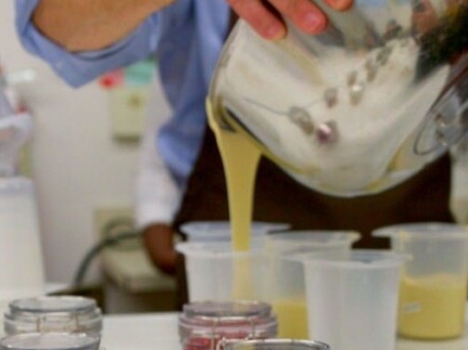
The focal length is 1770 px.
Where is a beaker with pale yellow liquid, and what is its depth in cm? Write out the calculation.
Pixel: (432, 277)
Endpoints: (431, 222), (433, 339)
Size in the image = √((433 − 431)² + (339 − 222)²) = 117 px
Actual size ≈ 12.6 cm
Depth = focal length × actual size ÷ size in the image = 1770 × 12.6 ÷ 117 = 190.6 cm
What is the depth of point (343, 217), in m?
2.428
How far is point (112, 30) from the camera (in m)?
2.009
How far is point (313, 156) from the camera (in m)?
1.621
